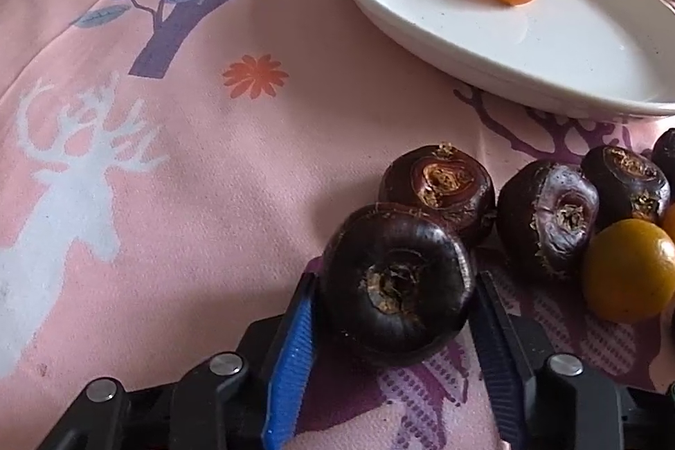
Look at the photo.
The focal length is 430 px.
1. How broad is the dark fruit @ (397, 275)? A rough figure will do. Use a full sentence.
The true width of the dark fruit @ (397, 275) is 39mm.
2. Estimate, in the real 3D scene, the distance from the dark fruit @ (397, 275) to the white plate @ (597, 48). A rough figure will do. Use a full sentence.
The white plate @ (597, 48) lies at a distance from the dark fruit @ (397, 275) of about 229mm.
3. Which is farther out, the dark fruit @ (397, 275) or the pink patterned cloth? Use a full sentence.
Of the two, the dark fruit @ (397, 275) and the pink patterned cloth, the farther is the pink patterned cloth.
4. I want to know how far the white plate is from the camera. A rough figure will do. Use a full sentence.
From the lens, the white plate is about 254mm away.
